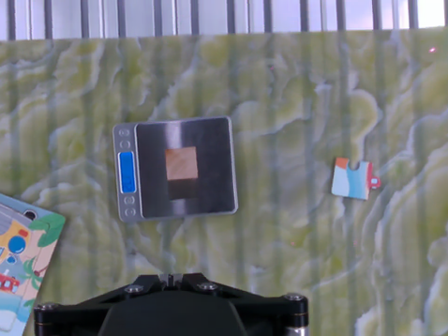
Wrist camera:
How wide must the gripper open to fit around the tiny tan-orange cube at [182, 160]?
0.030m
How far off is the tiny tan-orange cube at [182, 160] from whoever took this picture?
0.423m
